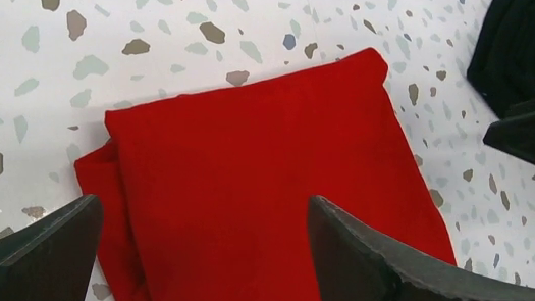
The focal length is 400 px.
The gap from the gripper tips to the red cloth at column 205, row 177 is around 4 inches.
